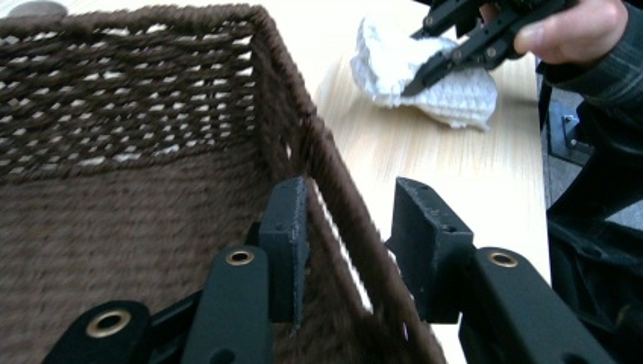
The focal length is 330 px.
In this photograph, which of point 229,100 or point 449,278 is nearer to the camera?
point 449,278

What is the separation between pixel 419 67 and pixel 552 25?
9.4 cm

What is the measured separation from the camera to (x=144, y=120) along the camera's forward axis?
0.231 metres

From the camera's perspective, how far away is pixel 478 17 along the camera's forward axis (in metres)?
0.271

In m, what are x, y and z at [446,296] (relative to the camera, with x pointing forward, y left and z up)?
(0.076, -0.029, -0.027)

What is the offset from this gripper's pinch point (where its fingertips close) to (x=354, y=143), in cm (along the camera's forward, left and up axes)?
(18.7, -2.0, 4.3)

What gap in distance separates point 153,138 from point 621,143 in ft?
1.401

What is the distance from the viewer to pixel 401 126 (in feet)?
1.051

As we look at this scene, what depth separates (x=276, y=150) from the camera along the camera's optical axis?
22.5cm

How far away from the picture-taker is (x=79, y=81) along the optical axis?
20.0 centimetres

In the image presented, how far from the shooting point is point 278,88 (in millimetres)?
187

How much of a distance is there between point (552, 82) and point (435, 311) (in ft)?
1.016

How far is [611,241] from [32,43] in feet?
1.724

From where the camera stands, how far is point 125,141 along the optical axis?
23.9 centimetres

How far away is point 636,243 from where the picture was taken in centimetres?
34.7

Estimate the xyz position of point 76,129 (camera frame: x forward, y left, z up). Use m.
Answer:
(0.221, 0.166, 0.036)

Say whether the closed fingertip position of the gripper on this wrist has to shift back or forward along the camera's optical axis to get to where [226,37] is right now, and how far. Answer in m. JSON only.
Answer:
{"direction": "forward", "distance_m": 0.089}

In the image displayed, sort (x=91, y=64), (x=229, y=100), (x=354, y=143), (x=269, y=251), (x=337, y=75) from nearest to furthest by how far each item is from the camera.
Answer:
(x=269, y=251) → (x=91, y=64) → (x=229, y=100) → (x=354, y=143) → (x=337, y=75)

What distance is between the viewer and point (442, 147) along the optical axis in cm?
31.4

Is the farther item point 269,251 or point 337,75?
point 337,75

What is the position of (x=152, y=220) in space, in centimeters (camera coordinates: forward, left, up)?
(23.5, 12.1, -2.7)

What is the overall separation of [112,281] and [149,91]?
4.91 inches

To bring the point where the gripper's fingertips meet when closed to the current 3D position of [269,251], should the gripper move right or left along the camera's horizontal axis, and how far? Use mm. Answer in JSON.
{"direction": "left", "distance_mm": 21}

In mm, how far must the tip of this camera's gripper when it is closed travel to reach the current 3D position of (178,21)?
153

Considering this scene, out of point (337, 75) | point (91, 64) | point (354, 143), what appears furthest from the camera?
point (337, 75)

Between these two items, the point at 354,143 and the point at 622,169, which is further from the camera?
the point at 622,169

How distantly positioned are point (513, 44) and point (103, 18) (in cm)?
26.4
